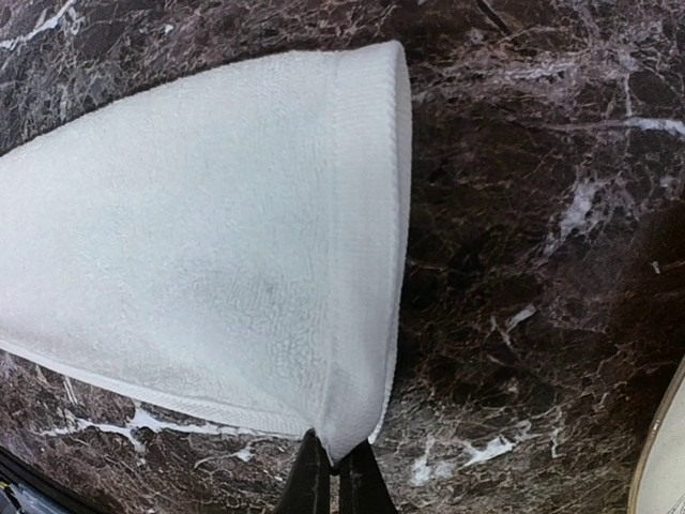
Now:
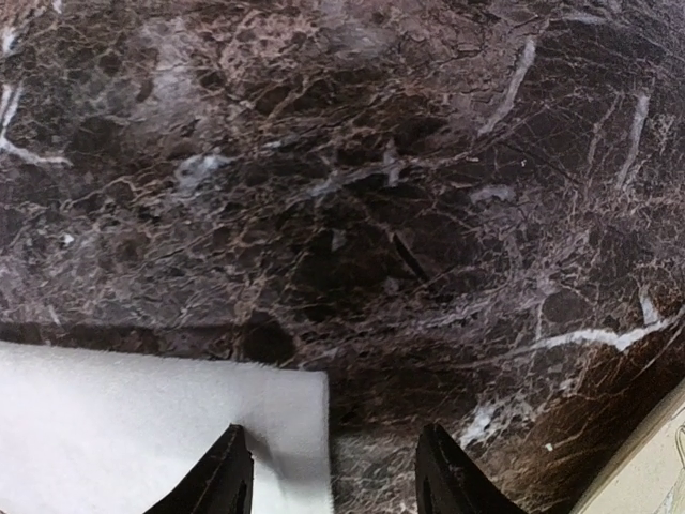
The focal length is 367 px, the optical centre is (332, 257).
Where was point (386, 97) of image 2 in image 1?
out of view
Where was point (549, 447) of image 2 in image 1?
[656, 267]
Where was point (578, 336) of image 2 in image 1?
[671, 126]
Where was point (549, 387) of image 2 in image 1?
[650, 178]
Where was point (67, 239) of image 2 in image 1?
[167, 28]
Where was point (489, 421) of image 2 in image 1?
[590, 206]
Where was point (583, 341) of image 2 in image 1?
[677, 133]
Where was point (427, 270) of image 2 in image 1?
[509, 25]
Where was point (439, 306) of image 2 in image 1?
[524, 59]
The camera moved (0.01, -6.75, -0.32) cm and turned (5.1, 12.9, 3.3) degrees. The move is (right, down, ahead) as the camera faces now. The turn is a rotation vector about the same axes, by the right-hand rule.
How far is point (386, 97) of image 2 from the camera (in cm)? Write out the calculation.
Same point in image 1: out of view, so can't triangulate
Depth by eye ≈ 9.8 cm
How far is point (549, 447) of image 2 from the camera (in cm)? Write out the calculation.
Same point in image 1: (656, 267)
Lens distortion: too large to triangulate
Depth by eye ≈ 11.3 cm
